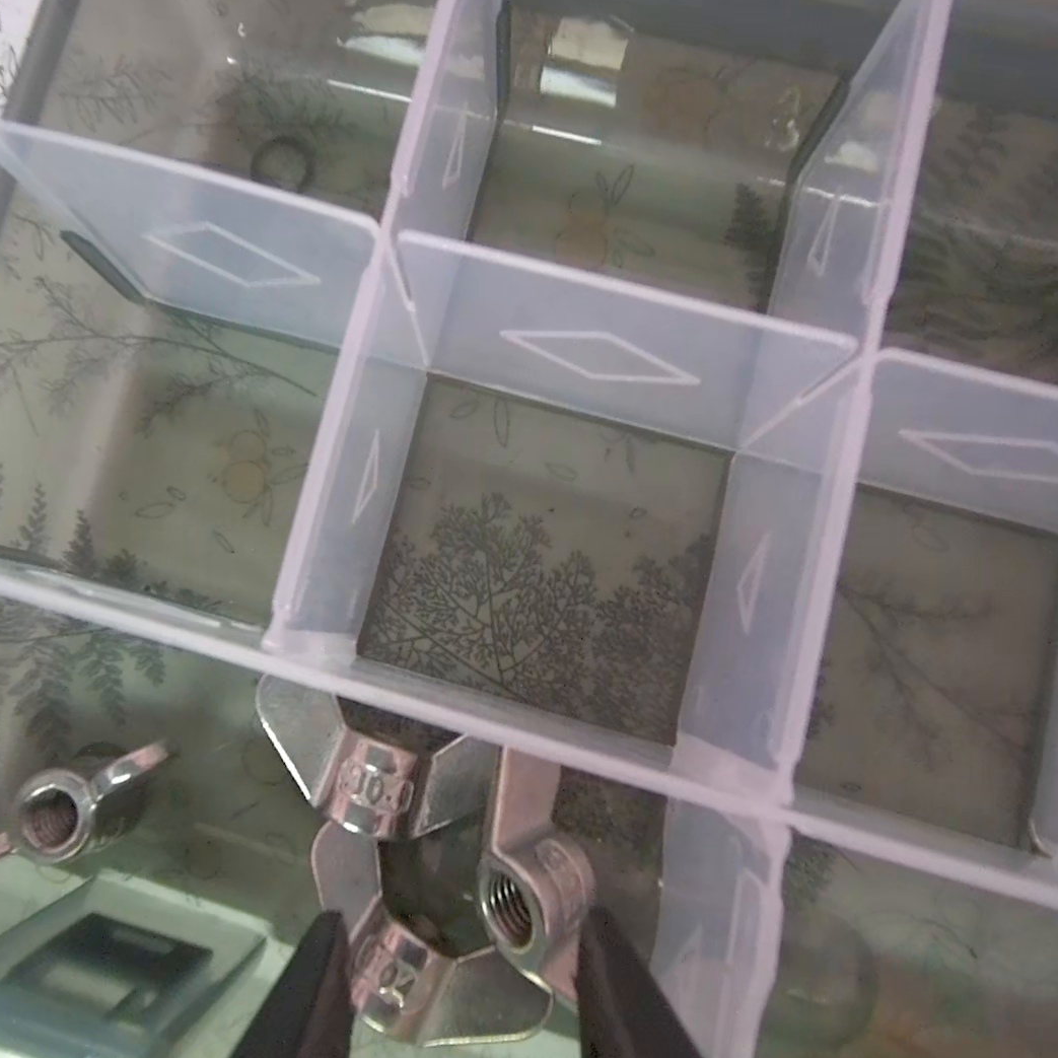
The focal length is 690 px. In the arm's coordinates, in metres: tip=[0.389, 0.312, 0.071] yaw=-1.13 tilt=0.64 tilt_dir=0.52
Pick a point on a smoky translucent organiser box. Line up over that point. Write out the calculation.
Smoky translucent organiser box: at (597, 351)
Where the gripper would land: (469, 863)
Error right in the image ≈ 0.025 m
Error up in the image ≈ 0.090 m
Image right, in the arm's axes = (cos(yaw), sin(yaw)) = (cos(-1.13), sin(-1.13)) = (0.427, -0.904)
Image up, in the arm's axes = (-sin(yaw), cos(yaw)) = (0.904, 0.427)
Move = error right * image right + error up * image up = 0.025 * (0.427, -0.904) + 0.090 * (0.904, 0.427) = (0.092, 0.016) m
New position = tip + move = (0.389, 0.312) + (0.092, 0.016) = (0.481, 0.328) m
Distance to move = sqrt(0.092^2 + 0.016^2) = 0.093 m
Already lined up (within 0.02 m)? 0.093 >= 0.02, so no
